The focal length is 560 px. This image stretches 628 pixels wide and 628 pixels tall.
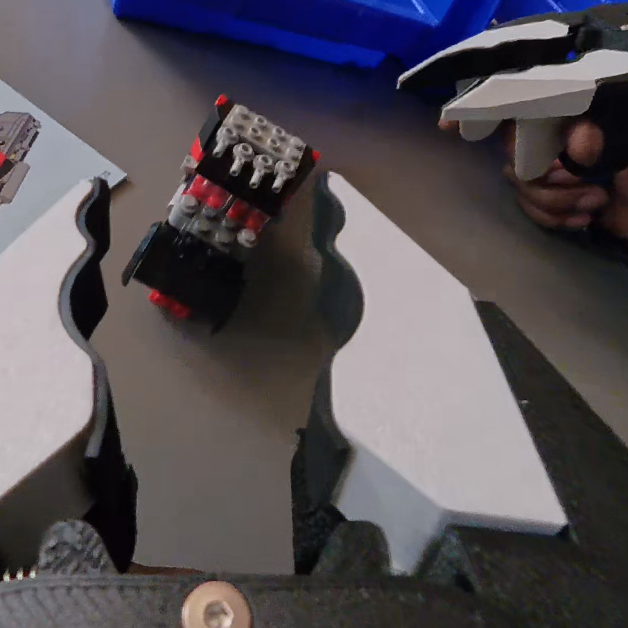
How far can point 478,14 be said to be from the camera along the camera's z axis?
34.4 centimetres

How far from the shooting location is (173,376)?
0.186 m

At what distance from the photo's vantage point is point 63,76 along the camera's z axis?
228 millimetres

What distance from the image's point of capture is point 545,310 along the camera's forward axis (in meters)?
0.329

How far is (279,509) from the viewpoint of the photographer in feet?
0.605

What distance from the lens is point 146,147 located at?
233 millimetres

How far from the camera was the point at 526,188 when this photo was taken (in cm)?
35.4

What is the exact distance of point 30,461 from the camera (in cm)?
6.6
